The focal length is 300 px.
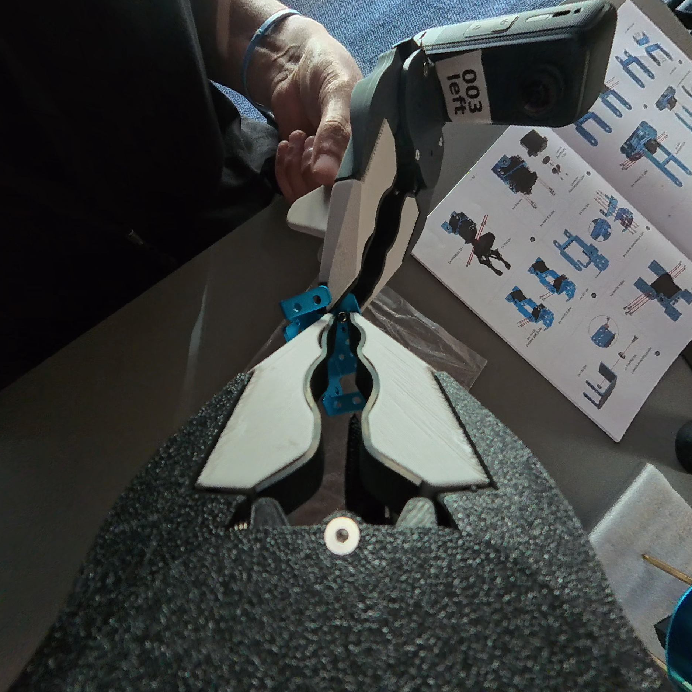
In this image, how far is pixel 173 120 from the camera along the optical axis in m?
0.219

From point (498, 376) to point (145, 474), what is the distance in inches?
11.38

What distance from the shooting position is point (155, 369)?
0.245 m

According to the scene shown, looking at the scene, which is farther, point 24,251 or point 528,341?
point 528,341

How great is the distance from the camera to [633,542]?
10.95 inches

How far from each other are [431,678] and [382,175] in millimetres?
178

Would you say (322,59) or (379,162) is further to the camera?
(322,59)

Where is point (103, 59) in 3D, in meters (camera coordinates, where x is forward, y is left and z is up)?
(0.168, 0.137, 0.163)

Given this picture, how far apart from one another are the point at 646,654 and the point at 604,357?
1.106ft

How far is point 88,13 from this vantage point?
15.3 cm

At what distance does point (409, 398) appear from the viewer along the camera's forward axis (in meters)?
0.085

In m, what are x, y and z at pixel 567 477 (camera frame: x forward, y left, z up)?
(0.281, -0.211, -0.124)

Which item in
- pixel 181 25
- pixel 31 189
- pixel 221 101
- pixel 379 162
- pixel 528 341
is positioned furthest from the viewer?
pixel 221 101

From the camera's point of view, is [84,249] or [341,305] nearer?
[341,305]

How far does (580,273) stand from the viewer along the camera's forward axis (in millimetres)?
303

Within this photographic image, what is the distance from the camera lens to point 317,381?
101 millimetres

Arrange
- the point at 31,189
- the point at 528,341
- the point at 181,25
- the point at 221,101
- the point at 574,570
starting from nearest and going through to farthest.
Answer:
the point at 574,570
the point at 31,189
the point at 181,25
the point at 528,341
the point at 221,101

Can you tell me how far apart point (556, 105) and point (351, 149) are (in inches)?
4.26

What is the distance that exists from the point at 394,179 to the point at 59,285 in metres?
0.237

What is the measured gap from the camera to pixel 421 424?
0.254 feet

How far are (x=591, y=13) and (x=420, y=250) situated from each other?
16.9cm

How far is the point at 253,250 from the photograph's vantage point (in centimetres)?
26.5

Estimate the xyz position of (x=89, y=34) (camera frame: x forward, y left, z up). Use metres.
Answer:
(0.158, 0.136, 0.166)
